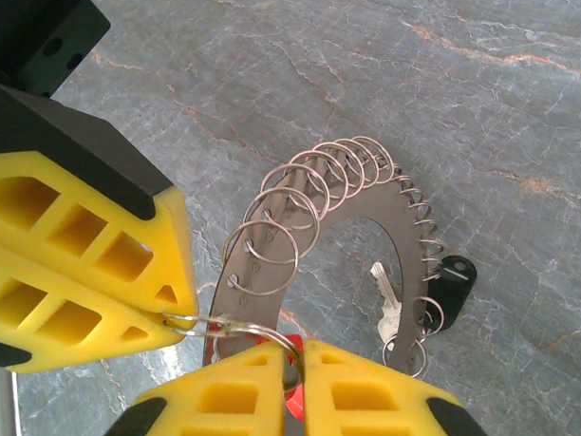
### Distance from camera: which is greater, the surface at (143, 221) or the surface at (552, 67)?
The surface at (552, 67).

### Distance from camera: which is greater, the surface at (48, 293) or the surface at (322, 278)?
The surface at (322, 278).

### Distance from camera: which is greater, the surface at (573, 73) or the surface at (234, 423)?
The surface at (573, 73).

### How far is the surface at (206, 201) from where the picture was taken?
28.0 centimetres.

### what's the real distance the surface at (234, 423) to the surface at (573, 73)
32.6 centimetres.

